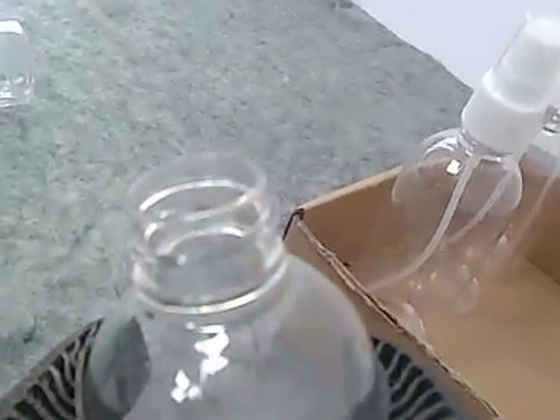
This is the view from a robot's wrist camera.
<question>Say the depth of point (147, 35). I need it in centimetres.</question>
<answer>47.0 centimetres or so.</answer>
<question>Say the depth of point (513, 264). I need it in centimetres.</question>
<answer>About 38.7 centimetres.</answer>
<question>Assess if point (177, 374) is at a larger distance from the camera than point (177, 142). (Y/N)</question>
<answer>N</answer>
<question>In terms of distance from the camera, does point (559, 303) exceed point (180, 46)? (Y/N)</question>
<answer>N</answer>
